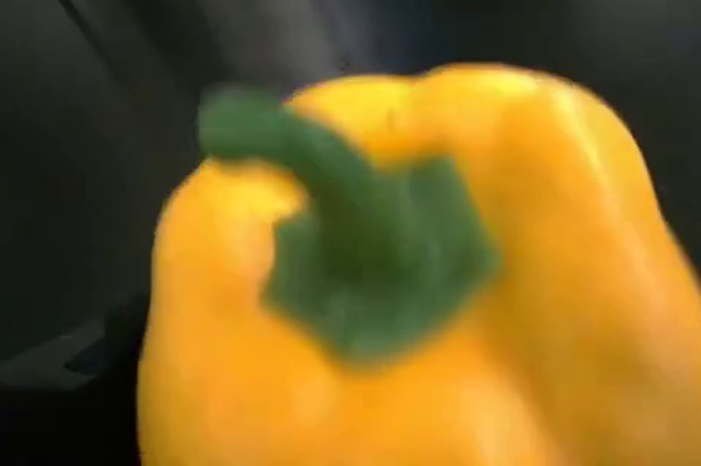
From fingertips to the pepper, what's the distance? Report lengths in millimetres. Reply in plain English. Estimated at 49 millimetres.
